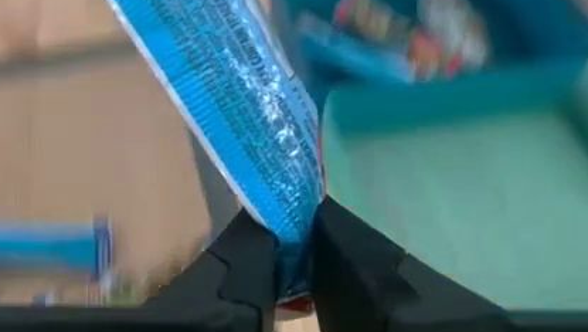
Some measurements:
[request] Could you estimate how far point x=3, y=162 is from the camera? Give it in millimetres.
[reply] 351 mm, roughly.
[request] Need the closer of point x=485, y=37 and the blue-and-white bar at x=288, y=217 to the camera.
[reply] The blue-and-white bar at x=288, y=217 is closest.
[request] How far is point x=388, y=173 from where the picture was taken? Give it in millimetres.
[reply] About 394 mm.
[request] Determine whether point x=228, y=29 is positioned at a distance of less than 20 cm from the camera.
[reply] Yes.
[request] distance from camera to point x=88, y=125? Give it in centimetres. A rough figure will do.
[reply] About 38 cm from the camera.
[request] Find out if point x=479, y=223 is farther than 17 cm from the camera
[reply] Yes.
